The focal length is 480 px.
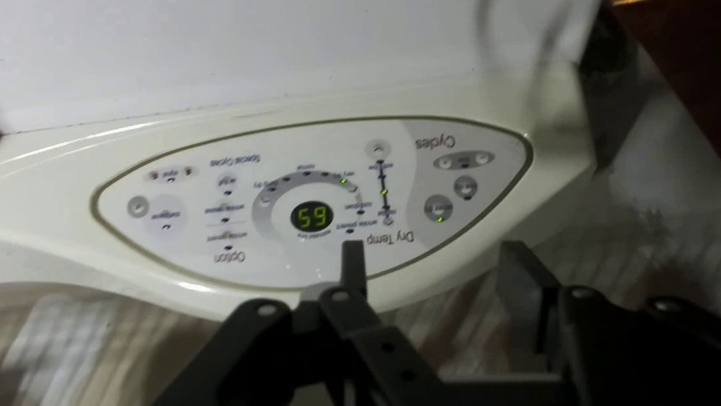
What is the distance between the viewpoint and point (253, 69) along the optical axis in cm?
37.7

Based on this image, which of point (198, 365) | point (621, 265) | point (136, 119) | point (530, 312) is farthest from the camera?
point (621, 265)

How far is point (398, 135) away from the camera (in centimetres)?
38.8

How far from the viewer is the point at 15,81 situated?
1.199ft

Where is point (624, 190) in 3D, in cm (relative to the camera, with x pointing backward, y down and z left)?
(-77.7, -1.9, -42.2)

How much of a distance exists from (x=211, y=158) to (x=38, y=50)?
0.467 feet

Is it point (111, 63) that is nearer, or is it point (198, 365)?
point (198, 365)

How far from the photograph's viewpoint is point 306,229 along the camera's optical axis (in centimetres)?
38.1

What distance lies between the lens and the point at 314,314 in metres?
0.125

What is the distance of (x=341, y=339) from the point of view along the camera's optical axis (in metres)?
0.104

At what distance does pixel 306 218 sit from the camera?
1.253ft

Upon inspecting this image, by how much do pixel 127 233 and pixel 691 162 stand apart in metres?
0.828

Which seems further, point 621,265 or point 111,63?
point 621,265

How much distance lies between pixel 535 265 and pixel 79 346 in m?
0.715

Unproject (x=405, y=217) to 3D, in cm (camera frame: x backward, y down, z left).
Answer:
(-37.7, 1.1, -3.5)

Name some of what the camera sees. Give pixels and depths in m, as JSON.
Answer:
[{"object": "panel", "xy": [294, 265], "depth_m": 0.379}, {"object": "lit green display", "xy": [311, 216], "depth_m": 0.382}]

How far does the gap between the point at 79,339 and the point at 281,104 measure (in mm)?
512

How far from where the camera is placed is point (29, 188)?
15.46 inches
